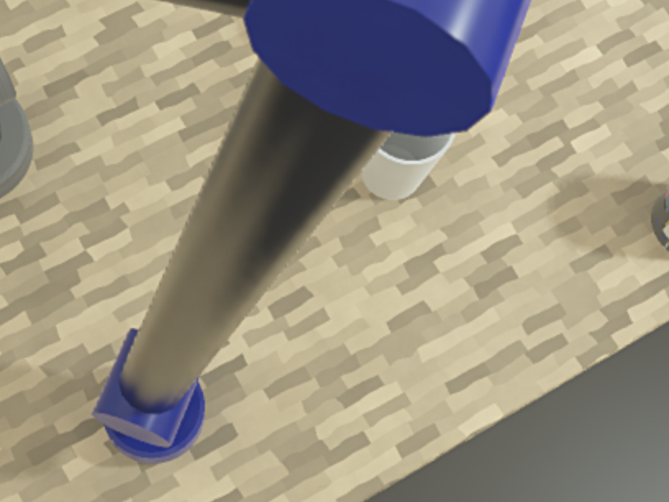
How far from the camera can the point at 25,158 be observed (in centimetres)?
107.6

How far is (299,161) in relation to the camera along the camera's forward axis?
0.398 m

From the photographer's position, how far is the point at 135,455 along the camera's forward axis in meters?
0.996

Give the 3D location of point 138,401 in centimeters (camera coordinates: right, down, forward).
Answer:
(-14.0, 10.7, 87.7)

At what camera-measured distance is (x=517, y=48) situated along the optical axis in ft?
3.900

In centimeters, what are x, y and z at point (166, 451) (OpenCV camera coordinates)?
(-13.6, 16.3, 99.7)

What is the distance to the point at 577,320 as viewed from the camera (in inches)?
43.46

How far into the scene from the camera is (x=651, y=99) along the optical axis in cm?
118.4

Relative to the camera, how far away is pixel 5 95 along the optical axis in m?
0.965

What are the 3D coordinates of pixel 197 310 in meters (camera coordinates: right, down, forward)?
(-0.067, 0.029, 0.603)

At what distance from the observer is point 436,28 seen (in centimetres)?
27.8

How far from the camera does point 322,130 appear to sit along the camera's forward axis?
37.1 centimetres

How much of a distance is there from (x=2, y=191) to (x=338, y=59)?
0.822 meters
